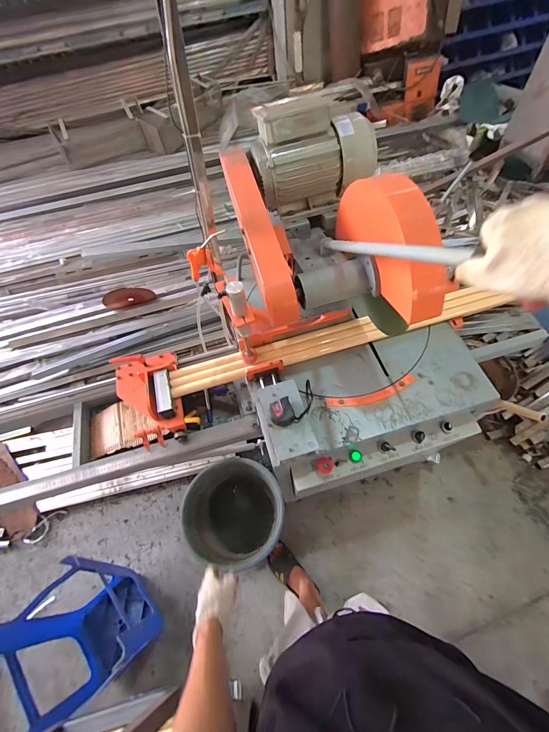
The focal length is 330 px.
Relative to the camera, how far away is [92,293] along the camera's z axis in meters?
2.06

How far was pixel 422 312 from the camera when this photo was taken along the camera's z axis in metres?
0.65

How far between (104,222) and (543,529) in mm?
3006

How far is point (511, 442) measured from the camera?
148.6cm

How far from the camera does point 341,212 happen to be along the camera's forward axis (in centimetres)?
85.8

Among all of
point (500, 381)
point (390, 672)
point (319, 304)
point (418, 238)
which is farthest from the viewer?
point (500, 381)

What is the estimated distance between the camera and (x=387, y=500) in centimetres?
142.9

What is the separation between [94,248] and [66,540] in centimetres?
168.4

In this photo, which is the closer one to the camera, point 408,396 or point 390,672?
point 390,672

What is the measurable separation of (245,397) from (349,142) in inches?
29.30

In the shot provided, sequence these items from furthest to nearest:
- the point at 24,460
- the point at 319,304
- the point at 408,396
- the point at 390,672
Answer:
the point at 24,460 → the point at 408,396 → the point at 319,304 → the point at 390,672

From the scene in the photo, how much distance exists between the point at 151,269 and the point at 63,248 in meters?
0.70

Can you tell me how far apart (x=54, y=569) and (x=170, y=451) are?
1.07 meters

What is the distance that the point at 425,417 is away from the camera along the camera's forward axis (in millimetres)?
859

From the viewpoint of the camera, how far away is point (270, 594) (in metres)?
1.33

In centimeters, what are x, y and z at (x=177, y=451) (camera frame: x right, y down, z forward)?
(-27.3, 24.1, 93.6)

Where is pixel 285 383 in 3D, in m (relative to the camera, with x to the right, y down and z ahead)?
(0.028, 0.047, 0.895)

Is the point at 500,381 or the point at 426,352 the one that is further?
the point at 500,381

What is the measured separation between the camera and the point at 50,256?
2.21m

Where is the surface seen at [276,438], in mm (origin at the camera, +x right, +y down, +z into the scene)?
(5, 181, 829)

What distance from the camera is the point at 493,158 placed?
2.14 m

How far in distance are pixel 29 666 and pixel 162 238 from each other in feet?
7.15

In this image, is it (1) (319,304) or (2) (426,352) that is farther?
(2) (426,352)
